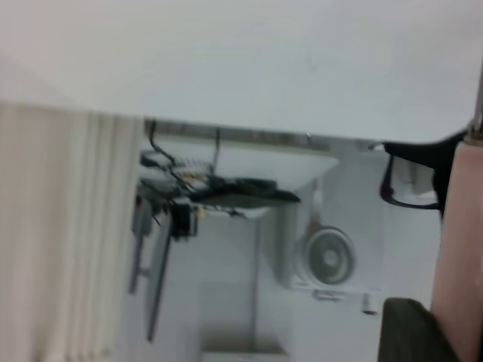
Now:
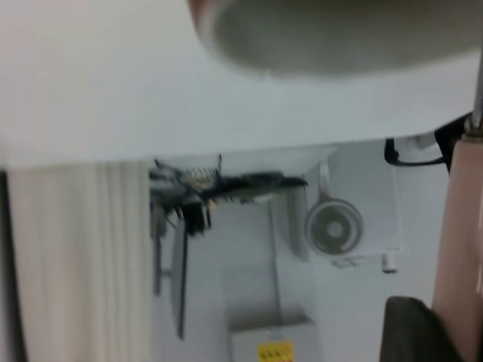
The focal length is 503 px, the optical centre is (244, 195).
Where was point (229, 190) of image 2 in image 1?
[220, 193]
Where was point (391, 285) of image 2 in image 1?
[369, 327]
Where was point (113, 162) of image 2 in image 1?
[106, 116]
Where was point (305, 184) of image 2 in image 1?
[297, 201]
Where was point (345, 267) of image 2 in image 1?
[325, 301]
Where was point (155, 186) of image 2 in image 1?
[145, 175]
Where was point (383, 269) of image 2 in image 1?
[364, 310]
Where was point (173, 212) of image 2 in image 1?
[161, 211]
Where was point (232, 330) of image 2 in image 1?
[204, 350]
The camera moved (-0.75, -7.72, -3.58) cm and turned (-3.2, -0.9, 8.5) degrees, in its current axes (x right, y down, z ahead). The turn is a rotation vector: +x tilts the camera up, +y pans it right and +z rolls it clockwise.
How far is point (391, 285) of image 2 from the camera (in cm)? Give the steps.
In image 1: (369, 327)
Lens distortion: small
Corrected for the turn = (369, 327) rotated by (3.2, 0.9, -8.5) degrees = (392, 278)
Shift in y = 278 - 285 = -7 px, too small to triangulate
Estimated depth ~ 354.7 cm
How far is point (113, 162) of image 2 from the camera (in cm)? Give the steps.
In image 1: (106, 116)
Lens distortion: small
Corrected for the turn = (106, 116) rotated by (3.2, 0.9, -8.5) degrees = (101, 108)
Shift in y = 108 - 162 = -54 px
Pixels from centre = 108 - 195 = -87 px
Depth = (focal length * move down - pixels from centre * move ahead) / shift = (503 * (-7.72) - (-87) * (-3.58)) / (-54) = (-3883.16 - 311.46) / (-54) = -4194.62 / (-54) = 77.7 cm
